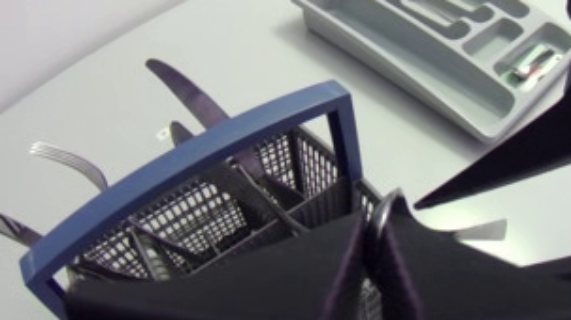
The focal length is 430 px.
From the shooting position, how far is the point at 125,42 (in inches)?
26.14

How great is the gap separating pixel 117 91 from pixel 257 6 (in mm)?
271

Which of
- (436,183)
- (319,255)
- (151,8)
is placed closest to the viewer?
(319,255)

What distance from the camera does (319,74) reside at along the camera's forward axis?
1.834ft

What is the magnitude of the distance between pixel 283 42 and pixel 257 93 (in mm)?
110

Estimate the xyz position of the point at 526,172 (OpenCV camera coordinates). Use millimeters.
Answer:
(78, 6, 123)

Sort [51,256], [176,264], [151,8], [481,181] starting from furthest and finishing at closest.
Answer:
[151,8], [176,264], [51,256], [481,181]

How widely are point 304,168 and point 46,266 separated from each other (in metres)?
0.237

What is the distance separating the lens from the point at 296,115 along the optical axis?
0.222 m

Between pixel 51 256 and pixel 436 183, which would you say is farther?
pixel 436 183

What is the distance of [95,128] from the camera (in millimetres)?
543

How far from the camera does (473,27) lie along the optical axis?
52.0 centimetres

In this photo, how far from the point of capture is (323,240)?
0.081m

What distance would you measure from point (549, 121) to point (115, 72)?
0.619 meters

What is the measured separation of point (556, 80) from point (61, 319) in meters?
0.607

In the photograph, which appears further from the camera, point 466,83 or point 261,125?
point 466,83

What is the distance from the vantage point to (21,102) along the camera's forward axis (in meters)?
0.603

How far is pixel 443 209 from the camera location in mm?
411

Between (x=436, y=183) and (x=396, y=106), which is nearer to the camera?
(x=436, y=183)

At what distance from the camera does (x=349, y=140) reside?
26.6cm

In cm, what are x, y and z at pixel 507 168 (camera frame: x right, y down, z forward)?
(7.3, 0.4, 12.8)

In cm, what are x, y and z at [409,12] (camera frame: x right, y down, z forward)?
(18.5, -22.5, 60.1)

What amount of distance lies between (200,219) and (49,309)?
16.7 cm
